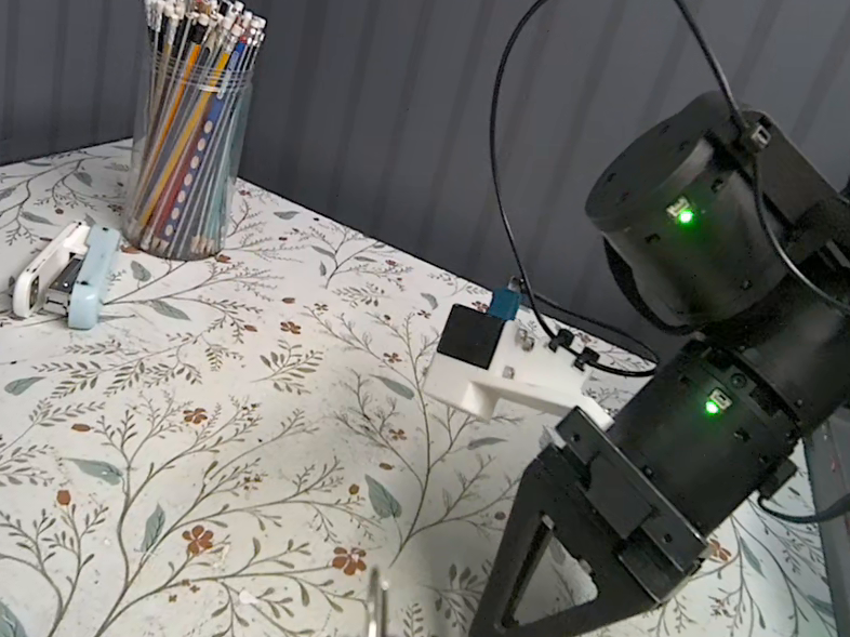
If someone blew on the stapler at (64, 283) from the side facing away from the middle of the photo, which way would it drift in the image, left or right?
Answer:
right
The stapler gets reached by a sideways scan starting at the image centre if the scan goes which way, right or left?
Answer:
left
